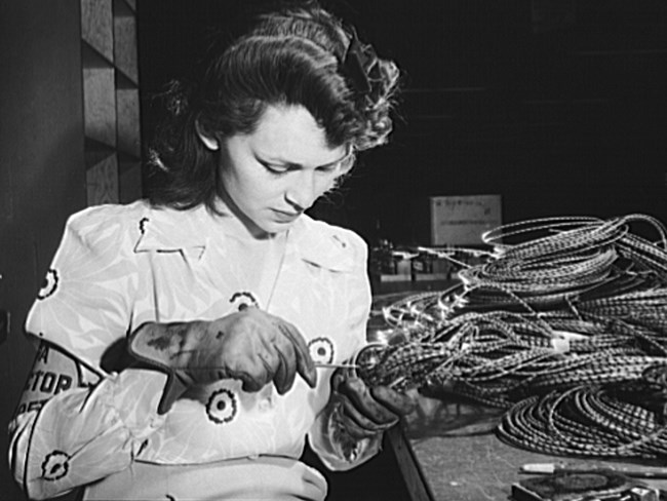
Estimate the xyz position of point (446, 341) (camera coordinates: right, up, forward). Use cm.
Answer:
(18, -14, 148)

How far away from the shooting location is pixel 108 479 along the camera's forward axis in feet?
4.41

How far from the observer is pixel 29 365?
134 centimetres

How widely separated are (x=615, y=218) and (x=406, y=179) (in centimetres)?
36

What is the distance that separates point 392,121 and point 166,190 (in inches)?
13.8

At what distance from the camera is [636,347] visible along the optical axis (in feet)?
5.08

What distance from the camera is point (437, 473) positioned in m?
1.39

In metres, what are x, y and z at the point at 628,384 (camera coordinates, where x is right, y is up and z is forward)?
(0.48, -0.22, 1.54)

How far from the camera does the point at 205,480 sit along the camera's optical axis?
1354 mm

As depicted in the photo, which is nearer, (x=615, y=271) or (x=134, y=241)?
(x=134, y=241)

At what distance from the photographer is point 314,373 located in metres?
1.39

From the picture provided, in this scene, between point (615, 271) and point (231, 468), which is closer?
point (231, 468)

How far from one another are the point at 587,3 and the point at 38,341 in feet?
3.29

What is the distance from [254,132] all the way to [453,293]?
420 mm

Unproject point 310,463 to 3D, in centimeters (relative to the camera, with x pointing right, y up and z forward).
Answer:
(-3, -32, 142)

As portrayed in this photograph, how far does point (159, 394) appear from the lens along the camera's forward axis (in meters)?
1.33

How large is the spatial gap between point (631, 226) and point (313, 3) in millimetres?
636

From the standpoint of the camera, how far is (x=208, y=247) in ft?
4.52

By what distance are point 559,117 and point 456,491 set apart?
614 millimetres

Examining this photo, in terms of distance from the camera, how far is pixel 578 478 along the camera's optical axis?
132cm
